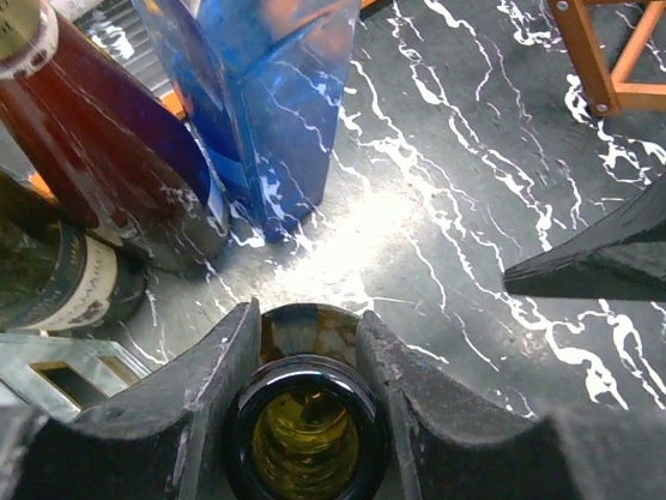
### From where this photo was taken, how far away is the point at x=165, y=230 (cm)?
approx. 29.8cm

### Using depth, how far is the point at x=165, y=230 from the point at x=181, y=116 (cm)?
approx. 12.7cm

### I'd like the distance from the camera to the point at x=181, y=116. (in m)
approx. 0.386m

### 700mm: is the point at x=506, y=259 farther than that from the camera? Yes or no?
no

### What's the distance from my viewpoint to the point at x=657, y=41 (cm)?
approx. 45.0cm

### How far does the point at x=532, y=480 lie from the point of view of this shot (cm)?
approx. 3.8cm

